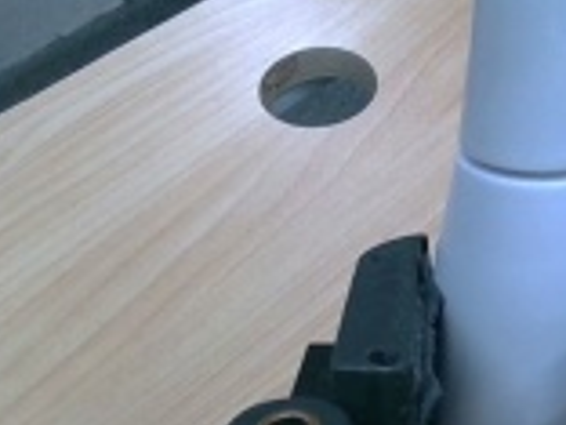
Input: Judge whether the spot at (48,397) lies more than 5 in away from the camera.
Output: yes
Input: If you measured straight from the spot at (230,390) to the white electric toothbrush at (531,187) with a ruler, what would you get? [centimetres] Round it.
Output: 19 cm
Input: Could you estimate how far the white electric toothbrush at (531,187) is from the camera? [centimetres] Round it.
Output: 8 cm
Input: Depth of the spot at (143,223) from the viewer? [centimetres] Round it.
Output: 30 cm
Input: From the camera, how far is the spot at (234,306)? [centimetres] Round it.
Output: 27 cm
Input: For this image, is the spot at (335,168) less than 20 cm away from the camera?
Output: no
